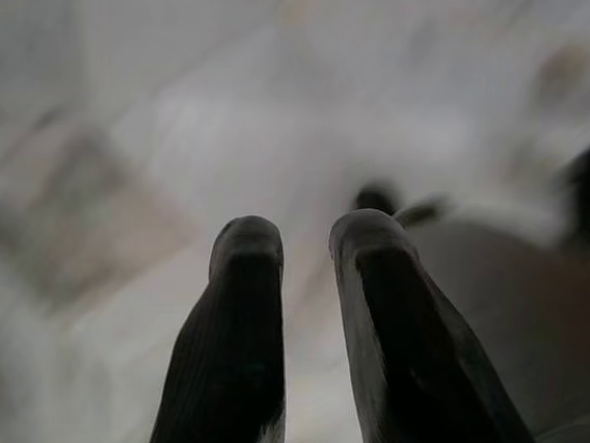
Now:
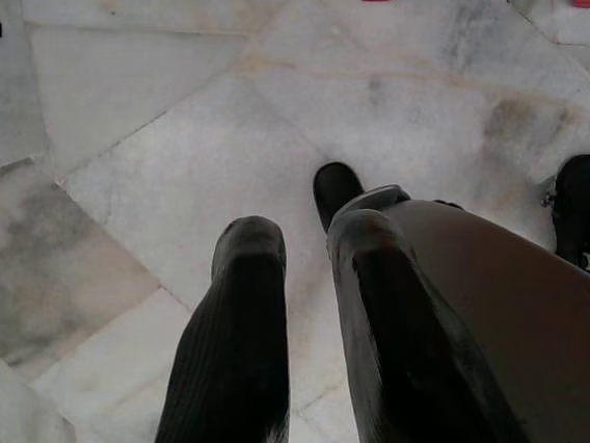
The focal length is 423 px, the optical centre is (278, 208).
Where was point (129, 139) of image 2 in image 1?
[169, 87]
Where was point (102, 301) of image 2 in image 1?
[137, 249]
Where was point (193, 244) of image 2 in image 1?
[229, 195]
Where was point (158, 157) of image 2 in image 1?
[197, 106]
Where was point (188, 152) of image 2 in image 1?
[227, 101]
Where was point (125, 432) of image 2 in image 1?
[155, 379]
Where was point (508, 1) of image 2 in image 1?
out of view
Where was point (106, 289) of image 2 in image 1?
[142, 237]
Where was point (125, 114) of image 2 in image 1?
[166, 62]
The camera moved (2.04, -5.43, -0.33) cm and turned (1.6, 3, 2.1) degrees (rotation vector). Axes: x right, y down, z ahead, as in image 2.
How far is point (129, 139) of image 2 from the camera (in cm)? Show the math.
Same point in image 1: (169, 87)
Lens distortion: small
Without the rotation = (169, 87) rotated by (-1.6, -3, -2.1) degrees = (142, 102)
Disparity in y = 102 - 139 = -37 px
Pixels from centre = 102 - 208 = -106 px
Depth = (focal length × move down - pixels from centre × move ahead) / disparity = (423 × (-5.43) - (-106) × (-0.33)) / (-37) = (-2296.89 - 34.98) / (-37) = -2331.87 / (-37) = 63.0 cm
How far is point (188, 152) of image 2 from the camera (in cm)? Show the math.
Same point in image 1: (227, 101)
Lens distortion: small
Without the rotation = (227, 101) rotated by (-1.6, -3, -2.1) degrees = (201, 115)
Disparity in y = 115 - 152 = -37 px
Pixels from centre = 115 - 208 = -93 px
Depth = (focal length × move down - pixels from centre × move ahead) / disparity = (423 × (-5.43) - (-93) × (-0.33)) / (-37) = (-2296.89 - 30.69) / (-37) = -2327.58 / (-37) = 62.9 cm
